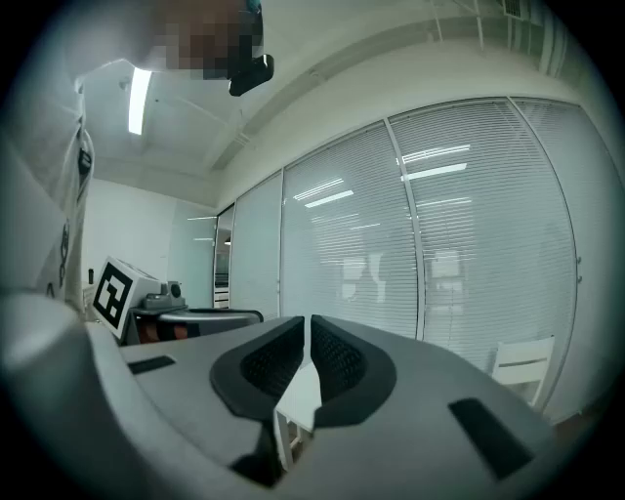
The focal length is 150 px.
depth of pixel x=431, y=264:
0.67 metres.
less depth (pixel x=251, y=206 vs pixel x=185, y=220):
Pixel x=251, y=206.
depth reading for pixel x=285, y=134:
1.62 metres.
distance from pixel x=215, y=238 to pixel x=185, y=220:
0.71 metres.
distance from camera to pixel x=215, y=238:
2.69 metres.
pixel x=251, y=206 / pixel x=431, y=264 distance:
1.96 metres.
